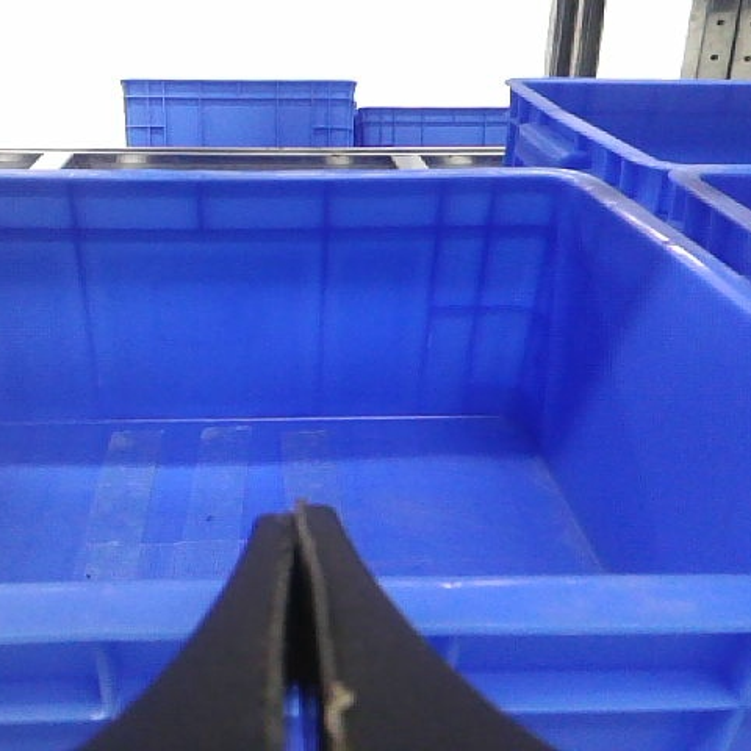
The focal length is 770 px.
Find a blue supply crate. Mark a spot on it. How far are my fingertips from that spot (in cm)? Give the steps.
Where the fingertips would meet: at (301, 569), depth ≈ 11.7 cm
Blue supply crate: at (169, 113), depth ≈ 145.8 cm
Forward = object depth − fingertip depth = 145.8 − 11.7 = 134.1 cm
Right of the fingertips ≈ -21.4 cm
Down from the fingertips ≈ -49.2 cm
Total distance = √(forward² + right² + down²) = √(134.1² + (-21.4)² + (-49.2)²) = 144.4 cm
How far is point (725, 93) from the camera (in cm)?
70.5
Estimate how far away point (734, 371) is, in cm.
28.2
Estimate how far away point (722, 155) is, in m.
0.727
